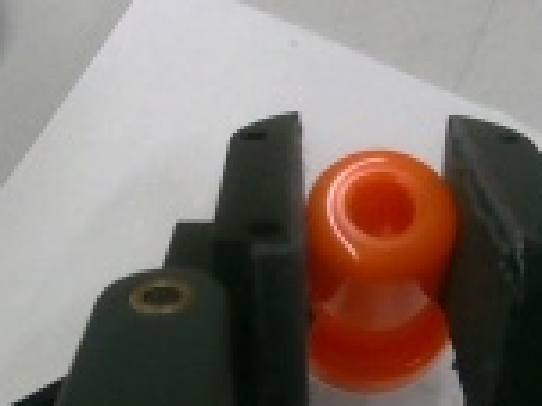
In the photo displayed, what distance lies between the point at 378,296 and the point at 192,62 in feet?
0.246

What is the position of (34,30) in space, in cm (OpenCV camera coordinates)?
(-4.6, -3.3, 15.8)

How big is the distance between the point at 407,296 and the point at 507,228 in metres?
0.023

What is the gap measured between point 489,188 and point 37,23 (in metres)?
0.106

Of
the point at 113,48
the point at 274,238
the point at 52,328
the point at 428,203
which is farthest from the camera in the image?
the point at 113,48

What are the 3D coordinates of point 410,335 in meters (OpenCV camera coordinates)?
(0.019, 0.018, 0.101)

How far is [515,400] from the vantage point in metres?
0.080

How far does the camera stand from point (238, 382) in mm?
76

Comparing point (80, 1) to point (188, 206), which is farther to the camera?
point (80, 1)

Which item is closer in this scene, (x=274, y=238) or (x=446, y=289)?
(x=274, y=238)

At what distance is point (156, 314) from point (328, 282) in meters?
0.032

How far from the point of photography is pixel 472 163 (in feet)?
0.303

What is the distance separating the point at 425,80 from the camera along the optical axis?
6.24 inches

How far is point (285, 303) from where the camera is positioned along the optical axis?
7.6cm

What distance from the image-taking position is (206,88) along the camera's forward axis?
15.3 cm

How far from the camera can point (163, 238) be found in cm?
13.4

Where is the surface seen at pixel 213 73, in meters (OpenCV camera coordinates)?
(-0.011, -0.025, 0.155)

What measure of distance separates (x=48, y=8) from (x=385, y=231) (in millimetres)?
95

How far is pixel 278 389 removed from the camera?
0.252 ft

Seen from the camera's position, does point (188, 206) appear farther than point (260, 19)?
No

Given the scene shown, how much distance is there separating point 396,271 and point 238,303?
0.087ft

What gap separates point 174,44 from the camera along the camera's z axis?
15.8 centimetres

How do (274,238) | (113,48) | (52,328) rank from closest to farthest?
(274,238), (52,328), (113,48)
